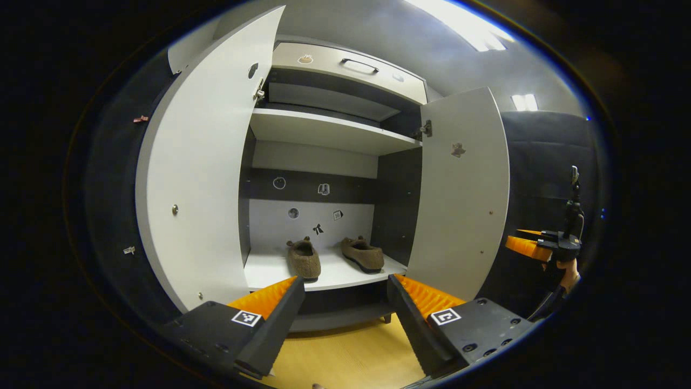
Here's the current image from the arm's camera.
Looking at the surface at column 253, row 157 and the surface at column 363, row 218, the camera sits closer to the surface at column 253, row 157.
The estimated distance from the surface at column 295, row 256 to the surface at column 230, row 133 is 36.9 centimetres.
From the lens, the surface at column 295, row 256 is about 42.9 centimetres away.
